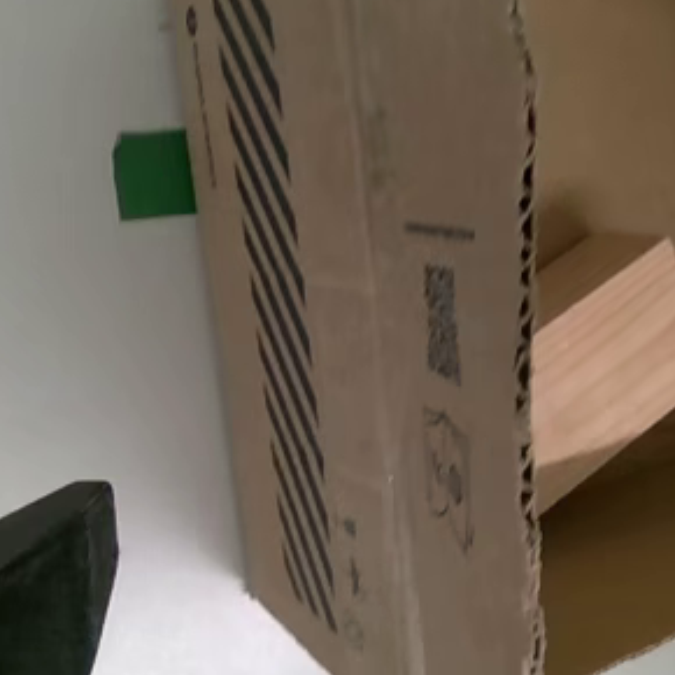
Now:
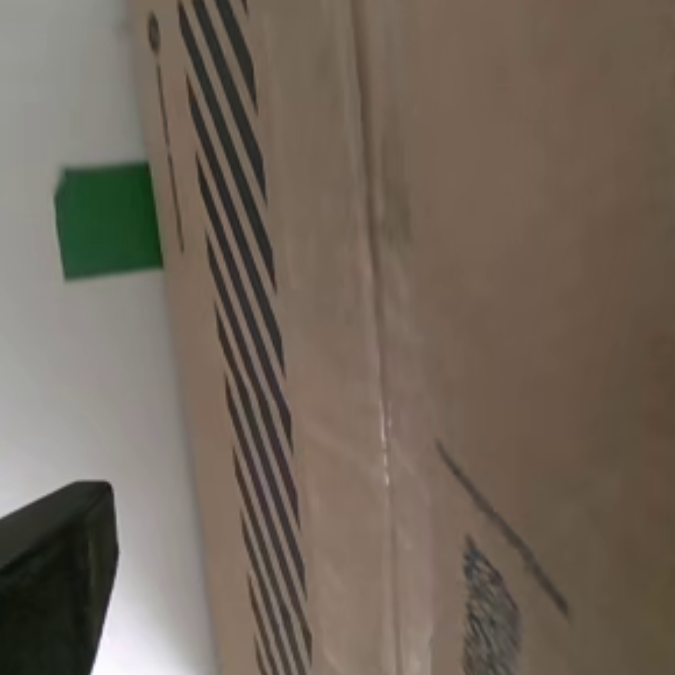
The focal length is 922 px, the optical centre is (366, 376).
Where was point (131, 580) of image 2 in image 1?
[172, 476]
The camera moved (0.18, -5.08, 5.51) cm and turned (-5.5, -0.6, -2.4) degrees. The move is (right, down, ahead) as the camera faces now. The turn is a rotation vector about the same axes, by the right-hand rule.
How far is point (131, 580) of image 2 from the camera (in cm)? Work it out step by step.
In image 1: (172, 476)
Lens distortion: small
Without the rotation = (172, 476) rotated by (5.5, 0.6, 2.4) degrees = (181, 379)
Disparity in y = 379 - 580 = -201 px
Pixels from centre = 379 - 376 = 3 px
Depth = (focal length · move down - pixels from centre · move ahead) / disparity = (922 · (-5.08) - 3 · 5.51) / (-201) = (-4683.76 - 16.53) / (-201) = -4700.29 / (-201) = 23.4 cm
